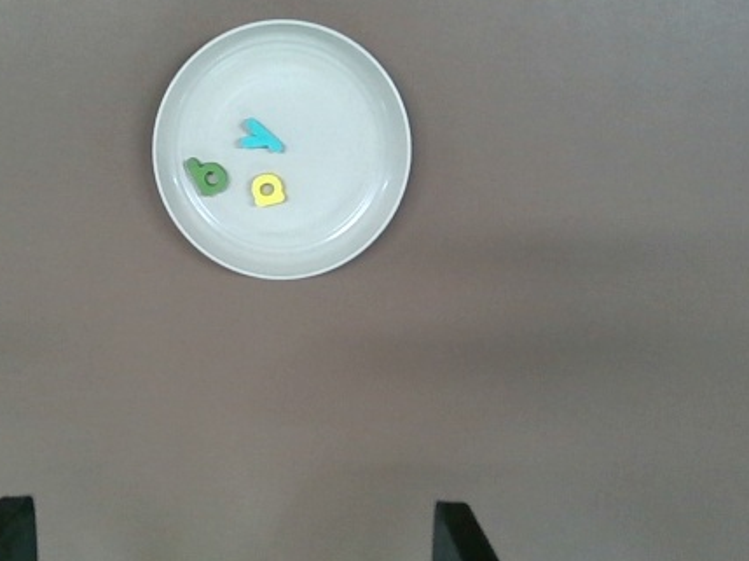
<question>Check the distance from my fingertips to the plate at pixel x=283, y=149. (in cm)</question>
<answer>roughly 40.3 cm</answer>
